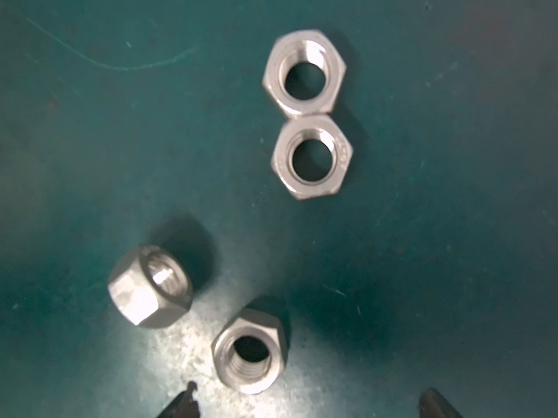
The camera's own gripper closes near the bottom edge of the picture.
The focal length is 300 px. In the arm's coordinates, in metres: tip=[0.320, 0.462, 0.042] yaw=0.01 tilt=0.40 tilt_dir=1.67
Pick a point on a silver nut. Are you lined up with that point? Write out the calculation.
Silver nut: pixel (150, 290)
Where the gripper would land: (301, 370)
Error right in the picture: about -0.045 m
Error up in the picture: about 0.035 m
Picture right, in the arm's axes = (cos(yaw), sin(yaw)) = (cos(0.01), sin(0.01)) = (1.000, 0.010)
Picture up, in the arm's axes = (-sin(yaw), cos(yaw)) = (-0.010, 1.000)
Move = error right * picture right + error up * picture up = -0.045 * (1.000, 0.010) + 0.035 * (-0.010, 1.000) = (-0.045, 0.035) m
Goal = tip + move = (0.320, 0.462) + (-0.045, 0.035) = (0.275, 0.497) m
Distance to move = sqrt((-0.045)^2 + 0.035^2) = 0.057 m
Lined up (within 0.02 m)? 0.057 >= 0.02, so no
